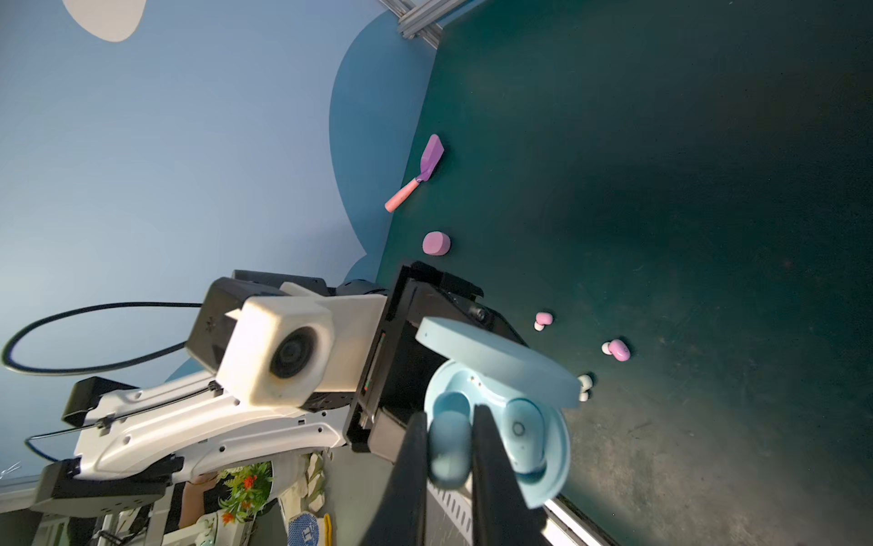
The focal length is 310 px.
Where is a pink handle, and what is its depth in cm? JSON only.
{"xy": [410, 186], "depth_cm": 69.3}
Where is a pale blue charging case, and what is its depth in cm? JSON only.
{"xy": [495, 374], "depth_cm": 8.8}
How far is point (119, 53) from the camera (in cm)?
47.7
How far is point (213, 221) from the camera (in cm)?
58.9
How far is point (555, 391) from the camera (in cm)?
8.6
